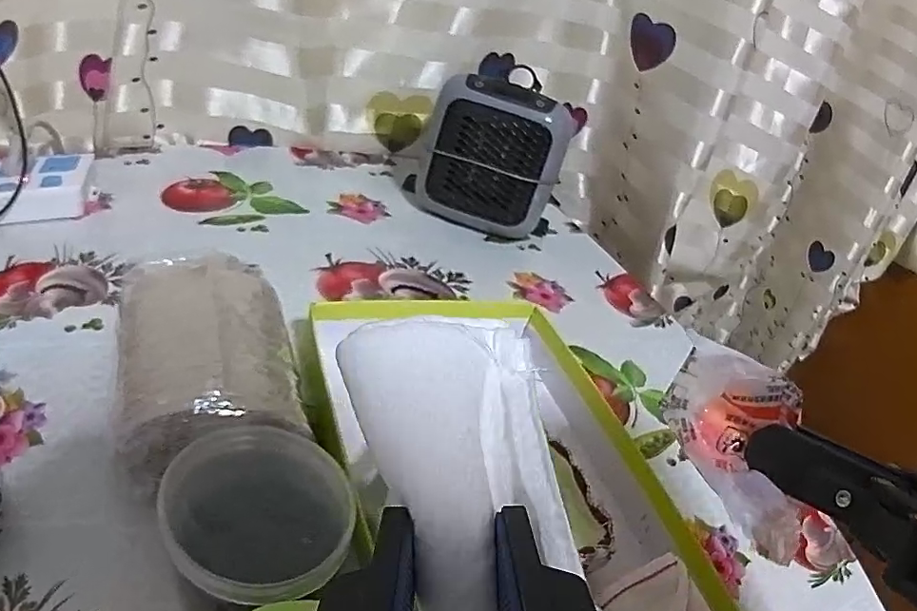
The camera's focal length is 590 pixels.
Q1. Which is closer to where the photo was taken from, the round plastic lid or the white folded cloth?
A1. the white folded cloth

Q2. Teleop here, how wide is the grey heater so I can set the jaws? A rough figure will do.
A2. 12 centimeters

Q3. the depth at the packet? A rough figure will do.
A3. 18 centimeters

Q4. Camera distance of the grey heater? A rough figure will do.
A4. 47 centimeters

Q5. What distance separates the green-rimmed box from the camera? A rough figure will do.
A5. 29 centimeters

